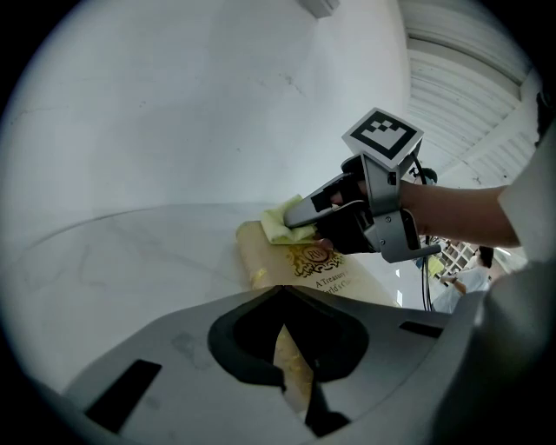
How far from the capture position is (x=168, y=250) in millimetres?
141

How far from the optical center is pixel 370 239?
0.123 meters

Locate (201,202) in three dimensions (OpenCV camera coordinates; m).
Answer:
(-0.164, -0.044, 0.253)

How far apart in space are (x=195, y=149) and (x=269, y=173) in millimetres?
189

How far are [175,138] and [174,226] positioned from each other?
14.2 centimetres

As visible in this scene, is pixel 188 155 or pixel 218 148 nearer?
pixel 188 155

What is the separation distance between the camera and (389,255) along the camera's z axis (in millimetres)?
104

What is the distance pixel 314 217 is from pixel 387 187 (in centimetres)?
8.2

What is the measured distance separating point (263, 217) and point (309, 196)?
7.3 cm

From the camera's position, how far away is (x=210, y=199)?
263 millimetres

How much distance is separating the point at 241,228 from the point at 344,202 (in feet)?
0.446

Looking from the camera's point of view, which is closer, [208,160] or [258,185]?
[208,160]

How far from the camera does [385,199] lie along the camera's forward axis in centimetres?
9.6

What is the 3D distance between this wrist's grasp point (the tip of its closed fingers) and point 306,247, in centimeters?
7.4

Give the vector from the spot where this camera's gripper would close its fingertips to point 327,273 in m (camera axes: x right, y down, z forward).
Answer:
(0.051, 0.009, 0.040)

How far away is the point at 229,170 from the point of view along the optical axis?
0.257m

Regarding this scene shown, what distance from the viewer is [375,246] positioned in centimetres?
12.0

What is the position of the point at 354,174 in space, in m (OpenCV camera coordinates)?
(0.078, -0.051, 0.123)

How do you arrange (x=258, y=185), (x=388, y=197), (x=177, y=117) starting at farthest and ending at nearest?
(x=258, y=185) → (x=177, y=117) → (x=388, y=197)

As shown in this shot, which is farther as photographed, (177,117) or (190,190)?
(190,190)

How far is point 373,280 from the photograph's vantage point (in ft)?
0.511

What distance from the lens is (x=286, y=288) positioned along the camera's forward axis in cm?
10.0

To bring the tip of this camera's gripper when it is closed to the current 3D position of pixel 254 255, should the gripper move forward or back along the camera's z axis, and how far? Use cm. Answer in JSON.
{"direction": "forward", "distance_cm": 3.9}

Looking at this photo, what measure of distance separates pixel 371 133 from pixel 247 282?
218 mm

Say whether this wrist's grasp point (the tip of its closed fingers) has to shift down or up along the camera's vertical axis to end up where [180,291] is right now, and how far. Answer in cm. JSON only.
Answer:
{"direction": "down", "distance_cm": 2.0}

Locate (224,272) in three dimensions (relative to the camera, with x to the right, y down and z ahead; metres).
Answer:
(-0.070, 0.063, 0.153)

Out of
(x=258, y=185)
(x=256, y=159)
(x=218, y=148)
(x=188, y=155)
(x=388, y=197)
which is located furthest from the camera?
(x=258, y=185)
